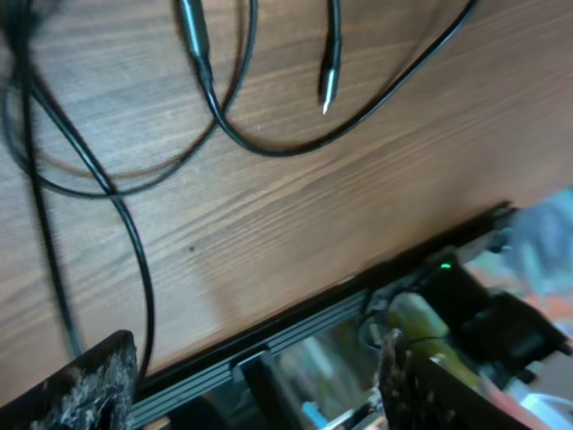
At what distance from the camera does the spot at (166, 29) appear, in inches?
6.1
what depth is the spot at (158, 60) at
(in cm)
16.3
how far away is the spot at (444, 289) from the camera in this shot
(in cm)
44.6
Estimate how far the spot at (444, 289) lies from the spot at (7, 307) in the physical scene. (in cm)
41.2
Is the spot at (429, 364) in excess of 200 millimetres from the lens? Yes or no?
no
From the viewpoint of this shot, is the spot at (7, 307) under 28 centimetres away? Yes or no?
yes
